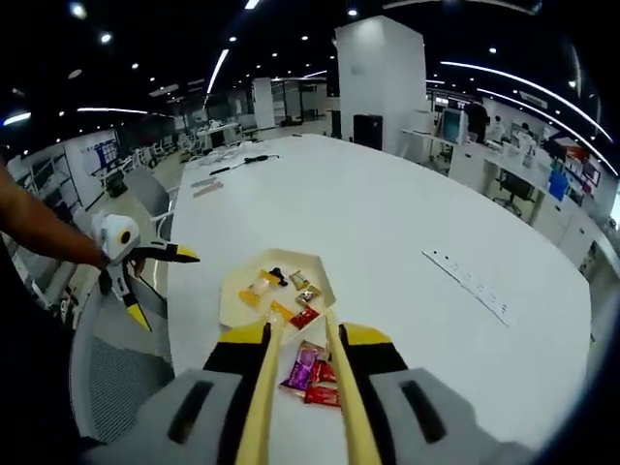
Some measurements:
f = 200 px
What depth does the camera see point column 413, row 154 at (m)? Somewhere near 2.677m.
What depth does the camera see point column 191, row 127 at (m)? Somewhere near 5.042m.
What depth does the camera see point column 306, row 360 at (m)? Somewhere near 0.253m.
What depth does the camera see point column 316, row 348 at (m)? Somewhere near 0.272m.
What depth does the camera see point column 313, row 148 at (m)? Somewhere near 1.261m.
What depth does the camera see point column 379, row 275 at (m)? Somewhere near 0.393m.
